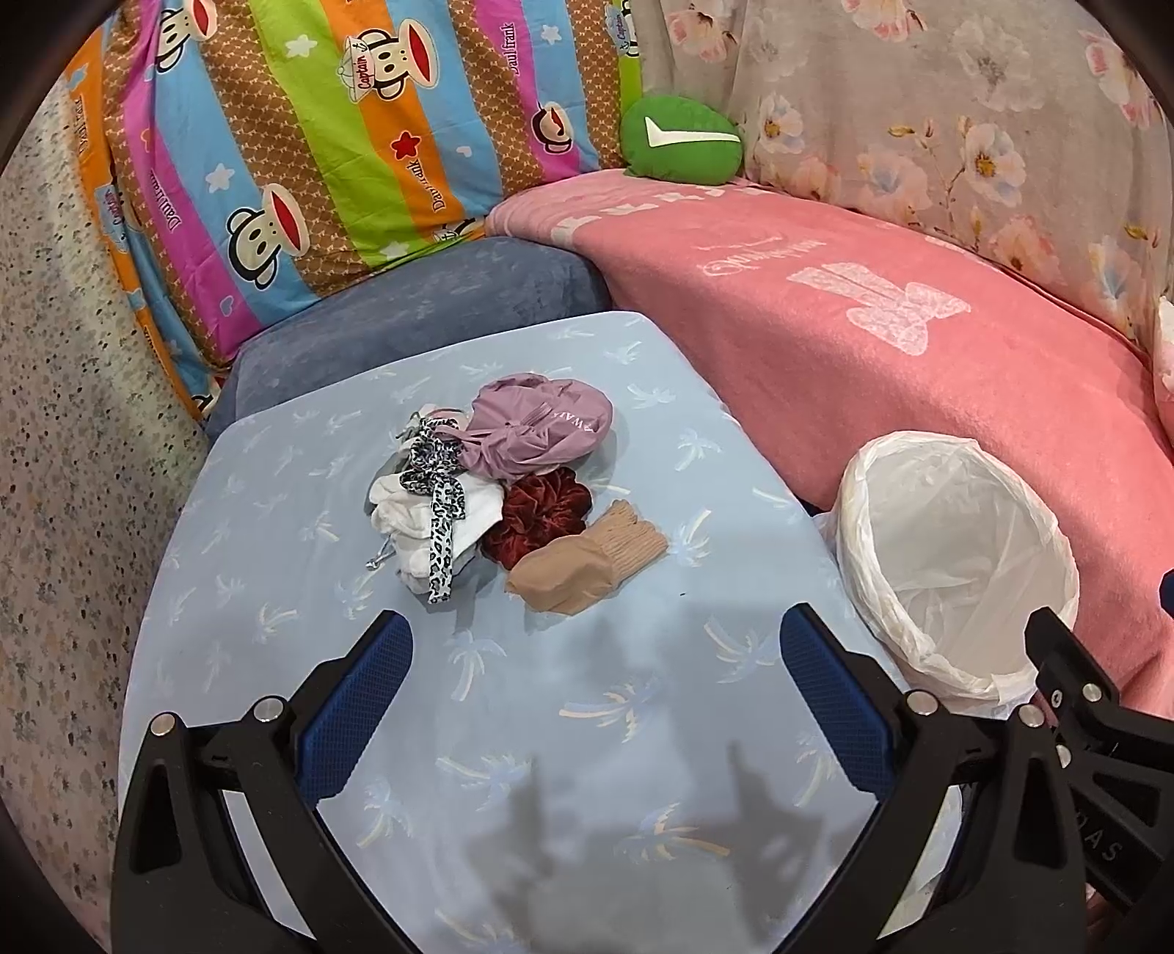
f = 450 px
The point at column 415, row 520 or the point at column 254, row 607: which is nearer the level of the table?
point at column 254, row 607

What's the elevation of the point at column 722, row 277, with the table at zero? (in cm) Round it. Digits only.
4

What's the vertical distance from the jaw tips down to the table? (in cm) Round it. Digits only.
14

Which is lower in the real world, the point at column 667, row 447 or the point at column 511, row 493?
point at column 667, row 447

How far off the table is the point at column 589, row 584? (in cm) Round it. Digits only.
2

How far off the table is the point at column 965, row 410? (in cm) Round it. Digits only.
3

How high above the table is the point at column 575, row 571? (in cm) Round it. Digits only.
4

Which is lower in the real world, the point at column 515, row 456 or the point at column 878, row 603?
point at column 878, row 603

